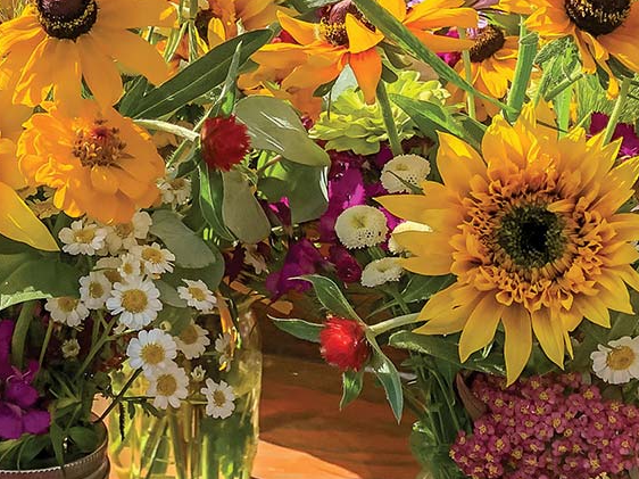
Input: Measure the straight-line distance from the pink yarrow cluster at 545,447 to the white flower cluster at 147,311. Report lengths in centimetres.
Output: Approx. 16 centimeters.
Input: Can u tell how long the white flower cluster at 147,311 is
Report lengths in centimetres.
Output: Approx. 10 centimeters.
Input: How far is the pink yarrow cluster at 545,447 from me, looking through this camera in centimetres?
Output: Approx. 72 centimeters.
